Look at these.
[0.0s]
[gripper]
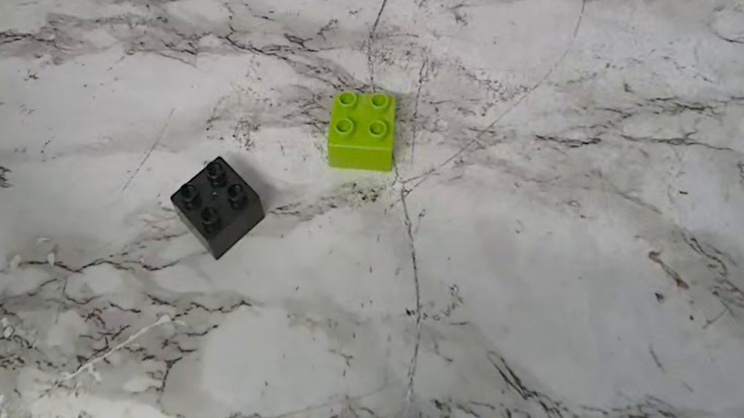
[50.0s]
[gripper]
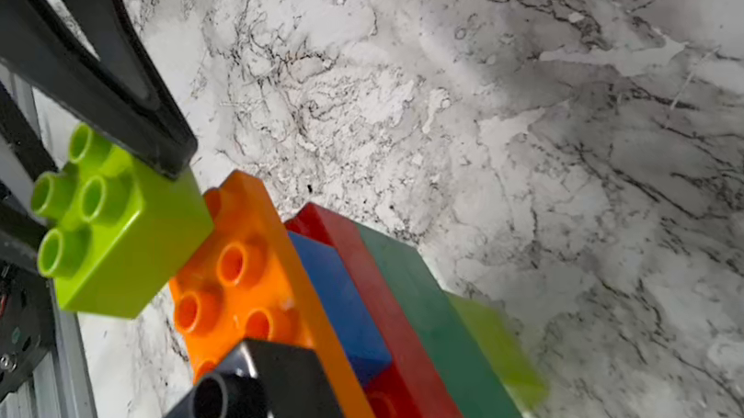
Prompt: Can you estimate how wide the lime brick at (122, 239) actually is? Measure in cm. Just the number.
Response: 3.5

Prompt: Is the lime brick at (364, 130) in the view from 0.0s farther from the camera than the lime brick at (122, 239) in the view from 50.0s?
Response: Yep

